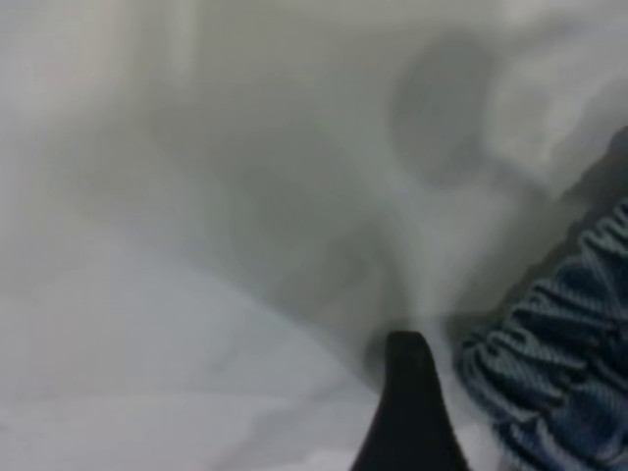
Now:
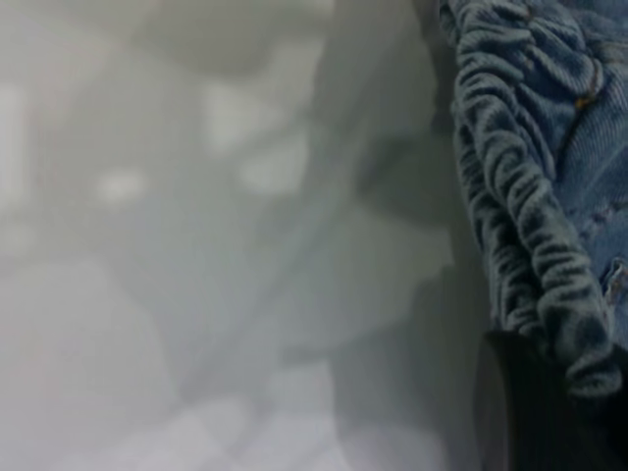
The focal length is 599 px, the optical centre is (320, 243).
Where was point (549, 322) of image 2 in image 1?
moved
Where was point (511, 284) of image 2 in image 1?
moved
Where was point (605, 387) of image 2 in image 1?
on the gripper
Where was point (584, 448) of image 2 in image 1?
on the gripper
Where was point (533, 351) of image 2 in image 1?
on the gripper
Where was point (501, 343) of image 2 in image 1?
on the gripper
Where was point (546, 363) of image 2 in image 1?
on the gripper
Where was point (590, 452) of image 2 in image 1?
on the gripper
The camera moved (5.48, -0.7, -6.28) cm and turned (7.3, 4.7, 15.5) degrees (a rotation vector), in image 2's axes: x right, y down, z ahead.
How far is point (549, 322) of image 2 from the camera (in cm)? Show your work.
Match in image 1: it moved, so can't triangulate
Depth by eye ≈ 12.0 cm
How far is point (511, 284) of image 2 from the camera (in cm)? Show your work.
Match in image 1: it moved, so can't triangulate
Depth by eye ≈ 13.0 cm
